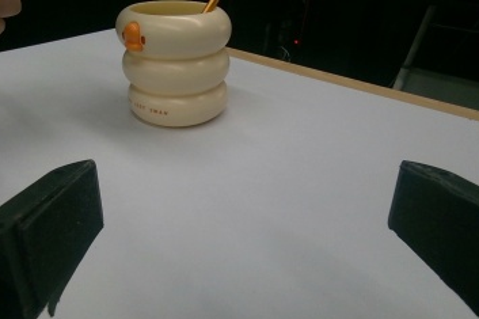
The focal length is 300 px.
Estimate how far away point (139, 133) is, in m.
0.276
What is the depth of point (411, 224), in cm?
8.2
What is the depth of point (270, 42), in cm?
178.5
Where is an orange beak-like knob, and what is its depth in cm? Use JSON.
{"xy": [133, 38], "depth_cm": 23.3}
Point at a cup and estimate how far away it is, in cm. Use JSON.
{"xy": [174, 37], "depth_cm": 23.0}
